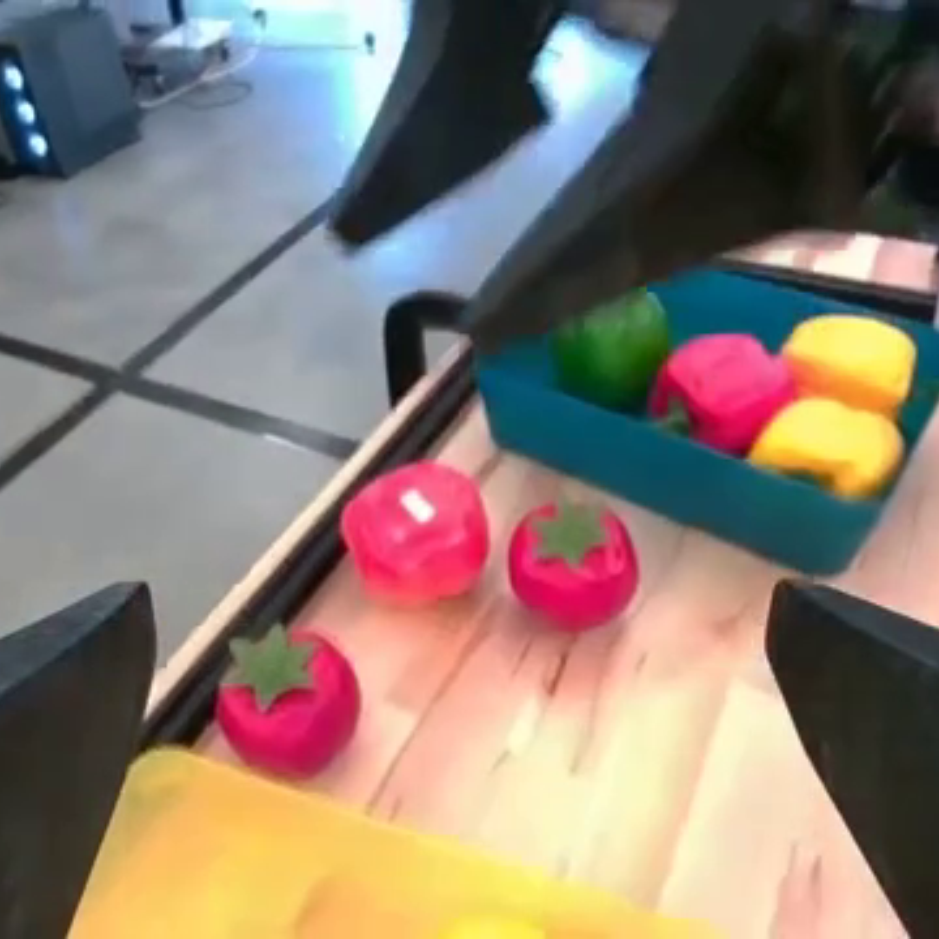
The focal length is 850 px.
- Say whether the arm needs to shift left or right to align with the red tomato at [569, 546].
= right
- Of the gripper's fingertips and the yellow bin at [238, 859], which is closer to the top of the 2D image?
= The gripper's fingertips
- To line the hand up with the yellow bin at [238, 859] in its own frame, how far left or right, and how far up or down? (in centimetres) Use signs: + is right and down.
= [-7.6, 23.4]
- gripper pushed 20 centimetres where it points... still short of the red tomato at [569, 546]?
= Yes
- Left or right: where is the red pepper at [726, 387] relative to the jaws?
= right
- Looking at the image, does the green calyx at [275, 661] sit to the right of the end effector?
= No
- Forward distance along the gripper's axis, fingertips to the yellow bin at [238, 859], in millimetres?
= 199
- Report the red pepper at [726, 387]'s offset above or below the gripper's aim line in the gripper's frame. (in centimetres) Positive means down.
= 6.4
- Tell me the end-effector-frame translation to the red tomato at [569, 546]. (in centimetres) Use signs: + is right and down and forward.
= [8.2, 12.2, 29.1]
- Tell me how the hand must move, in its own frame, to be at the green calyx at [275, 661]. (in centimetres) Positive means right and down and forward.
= [-6.1, 15.5, 23.8]
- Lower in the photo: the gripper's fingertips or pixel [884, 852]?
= Pixel [884, 852]
